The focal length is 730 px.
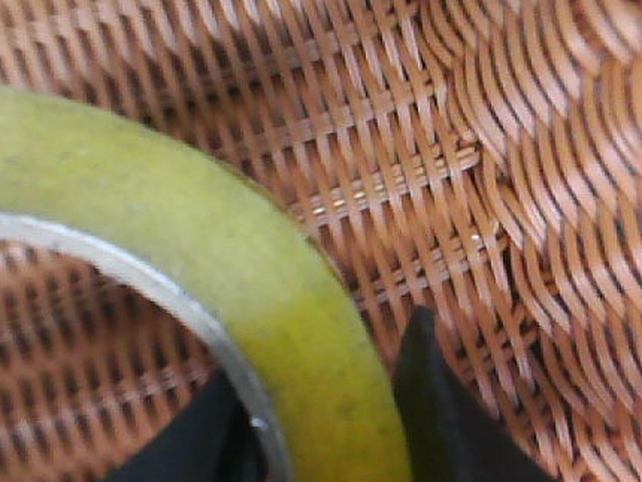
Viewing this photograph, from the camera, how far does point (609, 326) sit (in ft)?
0.49

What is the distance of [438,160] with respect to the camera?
0.18 meters

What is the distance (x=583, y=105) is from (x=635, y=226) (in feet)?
0.08

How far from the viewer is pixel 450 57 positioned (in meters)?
0.17

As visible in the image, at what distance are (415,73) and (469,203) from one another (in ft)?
0.11

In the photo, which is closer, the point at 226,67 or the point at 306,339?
the point at 306,339

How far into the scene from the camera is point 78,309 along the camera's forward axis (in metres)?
0.18

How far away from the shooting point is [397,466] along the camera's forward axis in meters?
0.10

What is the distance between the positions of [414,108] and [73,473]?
12.0cm

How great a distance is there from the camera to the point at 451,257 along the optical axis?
17.5cm

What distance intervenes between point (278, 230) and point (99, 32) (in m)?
0.11

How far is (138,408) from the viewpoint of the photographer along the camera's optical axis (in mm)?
178

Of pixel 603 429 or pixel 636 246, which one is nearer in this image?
pixel 636 246

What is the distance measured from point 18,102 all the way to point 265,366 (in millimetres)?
44

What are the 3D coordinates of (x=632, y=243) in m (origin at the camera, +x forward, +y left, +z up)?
(0.137, -0.059, -0.001)

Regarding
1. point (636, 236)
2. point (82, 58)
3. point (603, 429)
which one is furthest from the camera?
point (82, 58)

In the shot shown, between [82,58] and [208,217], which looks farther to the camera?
[82,58]

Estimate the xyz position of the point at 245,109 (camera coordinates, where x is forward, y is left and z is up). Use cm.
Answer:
(18.0, 1.8, 3.2)

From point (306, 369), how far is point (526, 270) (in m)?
0.09

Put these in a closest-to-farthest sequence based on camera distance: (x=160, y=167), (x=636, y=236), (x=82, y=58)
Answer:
(x=160, y=167), (x=636, y=236), (x=82, y=58)

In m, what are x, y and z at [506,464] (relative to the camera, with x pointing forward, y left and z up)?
(0.085, -0.022, -0.026)

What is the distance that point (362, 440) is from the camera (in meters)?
0.10

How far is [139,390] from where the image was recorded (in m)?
0.18
